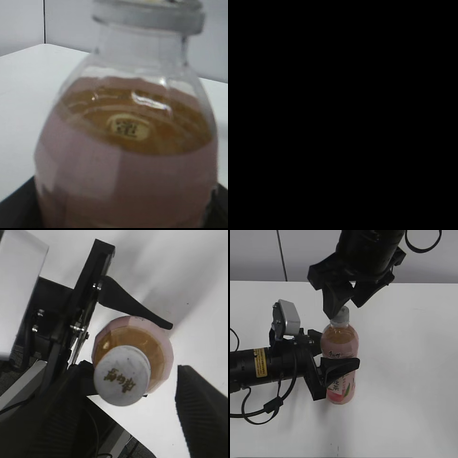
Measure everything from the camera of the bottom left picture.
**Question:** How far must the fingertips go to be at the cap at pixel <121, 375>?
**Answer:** 0.9 centimeters

